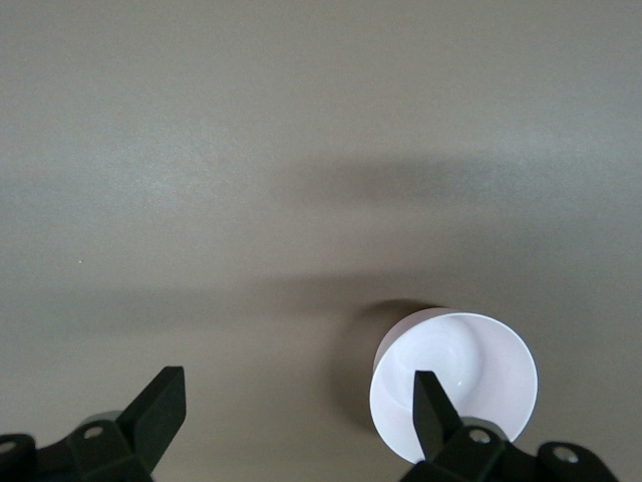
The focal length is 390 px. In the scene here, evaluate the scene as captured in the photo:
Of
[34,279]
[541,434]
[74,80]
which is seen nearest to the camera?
[74,80]

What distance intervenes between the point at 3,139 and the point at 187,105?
0.128m

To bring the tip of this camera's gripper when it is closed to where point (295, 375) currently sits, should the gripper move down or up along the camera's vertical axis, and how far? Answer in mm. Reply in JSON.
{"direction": "down", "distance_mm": 41}

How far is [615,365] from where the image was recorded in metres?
0.325

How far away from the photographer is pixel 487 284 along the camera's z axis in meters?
0.307

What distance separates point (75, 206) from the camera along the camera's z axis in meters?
0.277

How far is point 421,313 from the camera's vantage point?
29.3 centimetres

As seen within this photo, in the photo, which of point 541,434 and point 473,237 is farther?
point 541,434

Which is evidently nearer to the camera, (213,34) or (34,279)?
(213,34)

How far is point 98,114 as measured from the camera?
0.268 meters

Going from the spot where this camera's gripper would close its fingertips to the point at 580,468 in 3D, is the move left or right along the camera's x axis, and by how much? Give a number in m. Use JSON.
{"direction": "right", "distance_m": 0.071}

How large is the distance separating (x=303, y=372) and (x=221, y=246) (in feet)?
0.389

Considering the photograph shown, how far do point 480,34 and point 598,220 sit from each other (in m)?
0.169

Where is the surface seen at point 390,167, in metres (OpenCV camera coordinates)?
(0.049, -0.058, 0.287)

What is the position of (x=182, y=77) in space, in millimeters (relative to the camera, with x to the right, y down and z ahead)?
(-98, -116, 267)

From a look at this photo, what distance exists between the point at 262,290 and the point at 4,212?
19.1 centimetres

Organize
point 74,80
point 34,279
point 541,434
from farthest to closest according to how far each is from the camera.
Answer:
point 541,434 > point 34,279 > point 74,80

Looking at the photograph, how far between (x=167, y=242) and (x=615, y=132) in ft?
1.138

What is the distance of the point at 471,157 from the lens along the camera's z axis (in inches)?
11.37

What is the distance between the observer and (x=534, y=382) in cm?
27.3

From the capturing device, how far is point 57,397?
0.300 meters

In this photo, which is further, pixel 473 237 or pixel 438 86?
pixel 473 237

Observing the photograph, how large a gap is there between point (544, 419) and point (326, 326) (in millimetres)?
207

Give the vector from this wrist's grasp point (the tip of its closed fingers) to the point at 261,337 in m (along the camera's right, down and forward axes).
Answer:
(-0.039, 0.010, 0.138)

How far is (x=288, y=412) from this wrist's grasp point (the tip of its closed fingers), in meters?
0.168

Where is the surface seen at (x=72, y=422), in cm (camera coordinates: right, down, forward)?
(-19.9, 14.0, 30.5)

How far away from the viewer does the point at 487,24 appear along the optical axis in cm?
27.3
